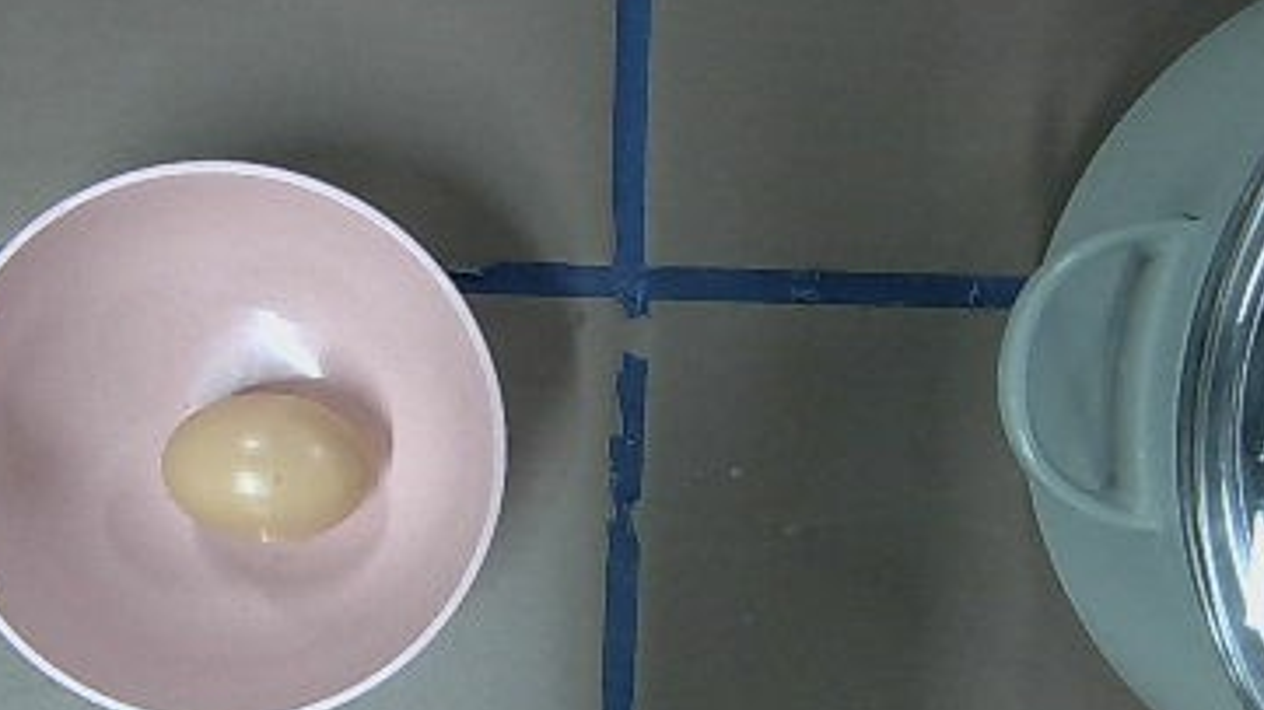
(1) Which of the pink bowl at (173, 288) or the egg at (267, 463) would need the larger backdrop to be photographed in full? Return JSON.
Solution: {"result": "the pink bowl"}
(2) Which border of the frame, right or left, lies furthest from the pink bowl at (173, 288)? Return JSON.
Solution: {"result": "right"}
